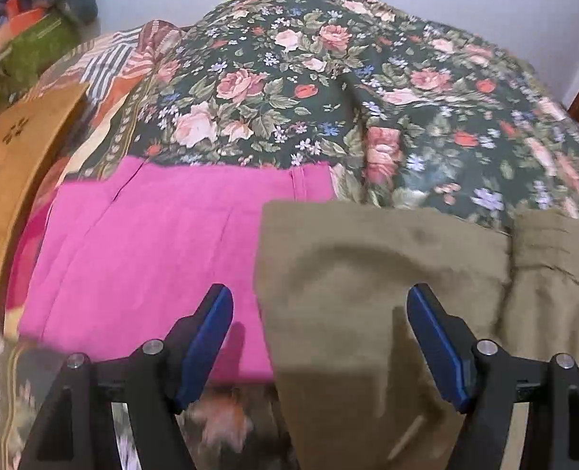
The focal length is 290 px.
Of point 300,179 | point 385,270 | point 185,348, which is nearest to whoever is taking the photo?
point 185,348

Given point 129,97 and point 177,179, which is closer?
point 177,179

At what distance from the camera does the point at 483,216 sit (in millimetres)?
183

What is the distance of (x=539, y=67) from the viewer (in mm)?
1113

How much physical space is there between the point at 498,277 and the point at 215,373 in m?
0.181

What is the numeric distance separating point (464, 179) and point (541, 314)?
0.120 meters

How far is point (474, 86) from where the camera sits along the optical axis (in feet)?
0.955

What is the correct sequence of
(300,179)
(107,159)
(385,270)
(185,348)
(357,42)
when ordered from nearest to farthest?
(185,348), (385,270), (300,179), (107,159), (357,42)

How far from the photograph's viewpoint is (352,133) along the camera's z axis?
0.254 metres

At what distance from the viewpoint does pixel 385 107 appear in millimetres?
248

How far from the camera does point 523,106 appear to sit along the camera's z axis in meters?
0.258

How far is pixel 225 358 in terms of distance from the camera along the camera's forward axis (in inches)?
5.98

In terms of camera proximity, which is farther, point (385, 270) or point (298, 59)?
point (298, 59)

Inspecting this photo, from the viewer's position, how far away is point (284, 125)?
0.950ft

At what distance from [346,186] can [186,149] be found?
180 millimetres

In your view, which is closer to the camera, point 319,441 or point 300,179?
point 319,441

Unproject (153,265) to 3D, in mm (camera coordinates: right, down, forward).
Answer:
(-89, 21, 175)

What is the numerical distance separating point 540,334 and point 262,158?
257 mm

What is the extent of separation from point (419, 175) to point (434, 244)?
0.071 m

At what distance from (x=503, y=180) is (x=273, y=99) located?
0.249 m

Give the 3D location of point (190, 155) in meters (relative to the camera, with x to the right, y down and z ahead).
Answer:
(-0.104, -0.080, 0.284)

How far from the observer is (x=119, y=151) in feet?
1.018

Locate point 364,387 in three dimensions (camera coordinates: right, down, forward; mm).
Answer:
(31, 68, 114)
